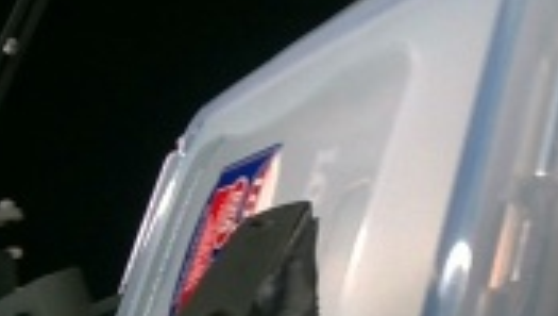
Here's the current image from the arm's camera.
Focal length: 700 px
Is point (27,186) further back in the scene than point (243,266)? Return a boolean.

True

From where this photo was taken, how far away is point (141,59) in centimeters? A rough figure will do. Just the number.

123

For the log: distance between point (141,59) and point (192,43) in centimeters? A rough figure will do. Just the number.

9

